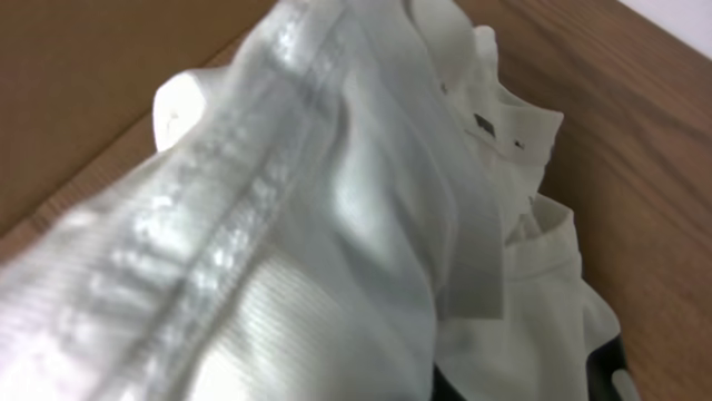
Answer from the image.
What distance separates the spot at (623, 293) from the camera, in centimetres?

28.9

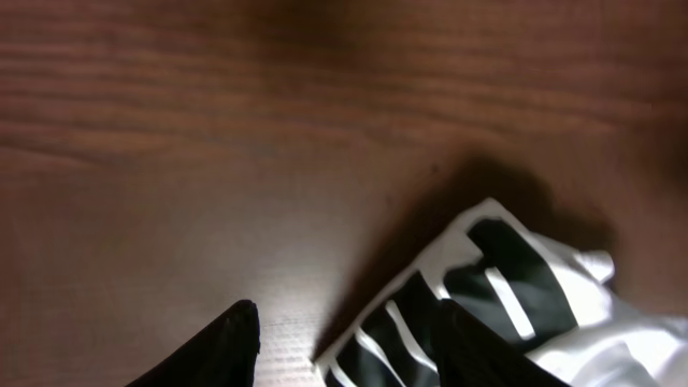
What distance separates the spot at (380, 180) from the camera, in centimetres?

23.5

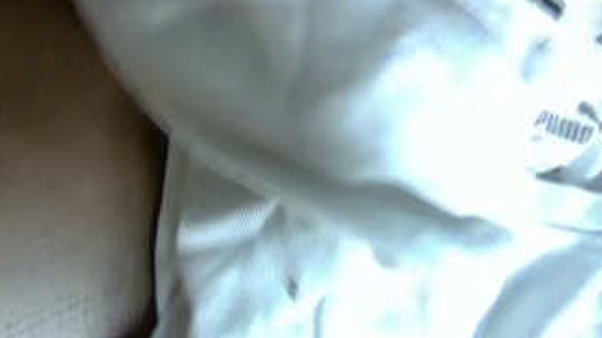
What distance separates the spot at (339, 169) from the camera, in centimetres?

14.9

